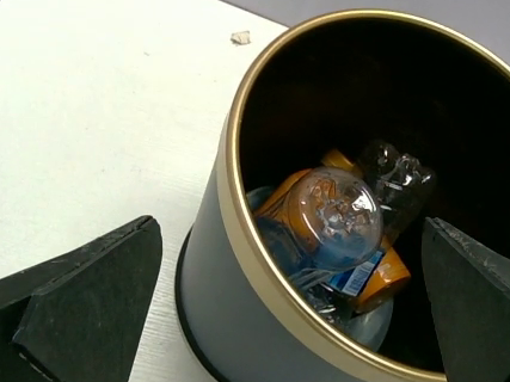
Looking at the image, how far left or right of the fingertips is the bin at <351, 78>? right by 3.6 centimetres
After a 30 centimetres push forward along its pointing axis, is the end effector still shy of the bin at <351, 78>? no
